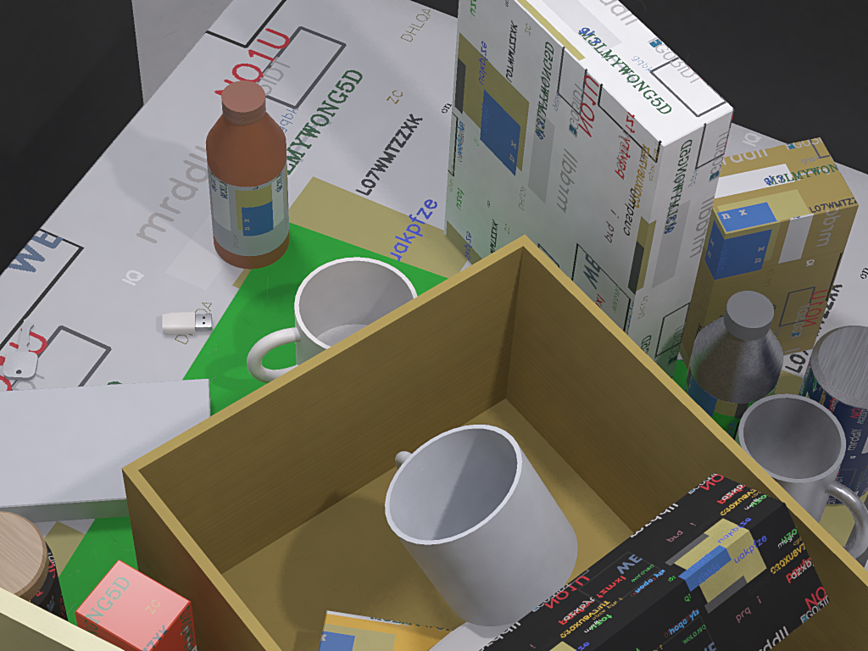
Input: Find the distance between the box @ (586,155) and the camera.
Output: 1.22 meters
Input: Estimate how far from the lens the USB stick @ (186,323) is.
Output: 1.39 meters
Input: Depth-wise, which is further back, the surface at (349,420) or the surface at (638,9)?
Output: the surface at (638,9)
Input: Between the box @ (586,155) and the bottle @ (247,180), how far is it?
Output: 0.26 meters
Input: Estimate the camera's range to the bottle @ (247,180).
Output: 1.36 meters
